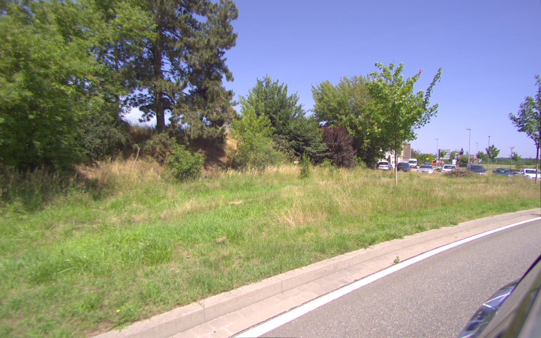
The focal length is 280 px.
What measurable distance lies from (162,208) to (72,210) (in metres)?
2.21

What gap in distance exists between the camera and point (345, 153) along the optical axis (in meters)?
27.1

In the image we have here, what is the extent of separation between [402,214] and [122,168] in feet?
32.8

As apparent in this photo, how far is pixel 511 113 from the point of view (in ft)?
67.1

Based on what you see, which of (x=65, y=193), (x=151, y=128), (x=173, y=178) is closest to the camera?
(x=65, y=193)

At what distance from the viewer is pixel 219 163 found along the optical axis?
16.7 m

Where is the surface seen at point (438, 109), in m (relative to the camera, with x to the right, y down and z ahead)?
(7.05, -2.23, 11.49)

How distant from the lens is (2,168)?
817 centimetres

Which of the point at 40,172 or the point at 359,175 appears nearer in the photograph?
the point at 40,172

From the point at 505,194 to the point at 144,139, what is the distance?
17.8 meters

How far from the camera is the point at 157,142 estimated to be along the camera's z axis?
42.8 ft

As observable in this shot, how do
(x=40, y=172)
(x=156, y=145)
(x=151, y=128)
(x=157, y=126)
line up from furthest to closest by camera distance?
(x=151, y=128)
(x=157, y=126)
(x=156, y=145)
(x=40, y=172)

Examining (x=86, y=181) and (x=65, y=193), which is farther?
(x=86, y=181)

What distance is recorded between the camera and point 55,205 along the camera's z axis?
24.9 ft

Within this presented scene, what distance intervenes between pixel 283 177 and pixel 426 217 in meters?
9.09

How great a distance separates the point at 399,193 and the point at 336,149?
1815cm

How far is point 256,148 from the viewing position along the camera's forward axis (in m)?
19.4

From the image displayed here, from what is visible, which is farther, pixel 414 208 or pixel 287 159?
pixel 287 159

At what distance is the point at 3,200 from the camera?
6.80 m

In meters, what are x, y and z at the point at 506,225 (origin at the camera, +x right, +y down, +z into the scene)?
(6.13, 1.48, 7.17)

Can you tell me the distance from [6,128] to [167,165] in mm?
6110

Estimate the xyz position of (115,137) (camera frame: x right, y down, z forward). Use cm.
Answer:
(-624, -112, 1155)

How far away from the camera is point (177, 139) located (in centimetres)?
1356
